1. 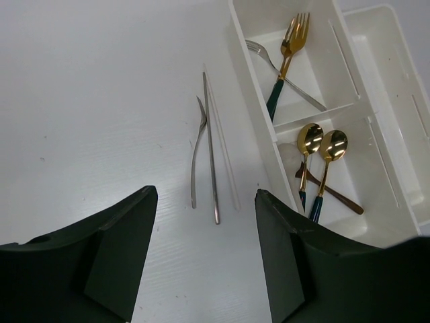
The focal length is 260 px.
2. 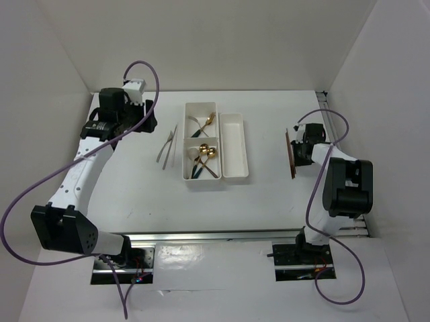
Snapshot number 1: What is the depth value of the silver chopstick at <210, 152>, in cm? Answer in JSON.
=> {"estimate_cm": 39.8}
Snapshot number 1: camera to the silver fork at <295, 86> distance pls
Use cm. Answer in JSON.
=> {"estimate_cm": 41.2}
